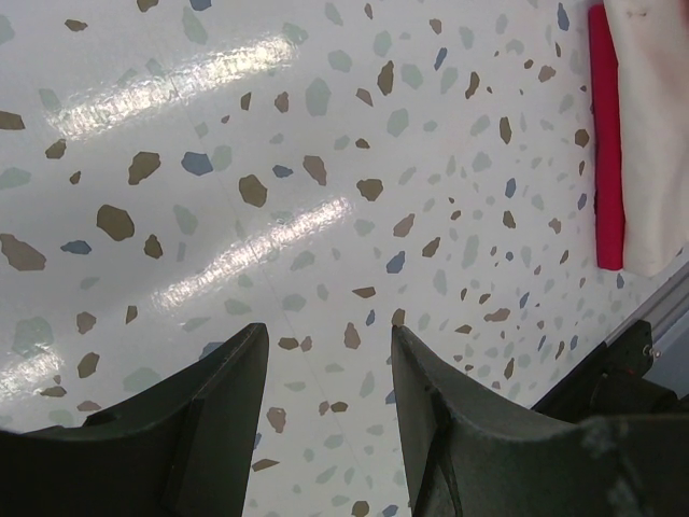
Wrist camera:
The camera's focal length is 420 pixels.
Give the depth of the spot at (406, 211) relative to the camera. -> 29.1 cm
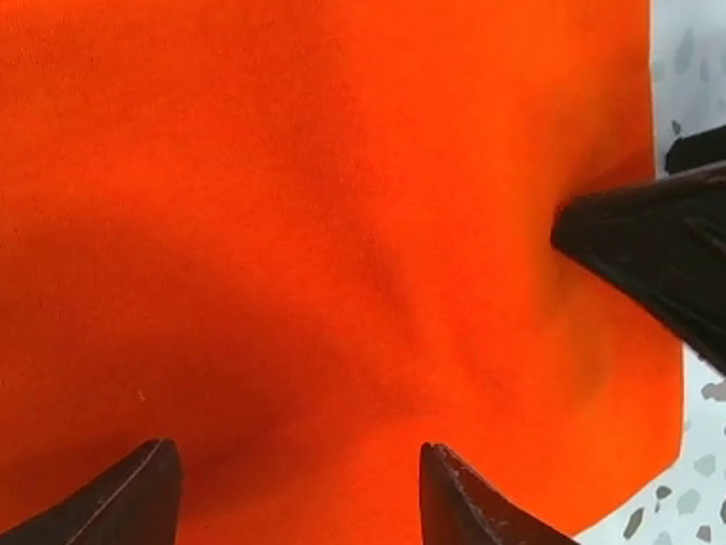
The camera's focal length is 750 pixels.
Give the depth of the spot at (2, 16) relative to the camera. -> 12.6 cm
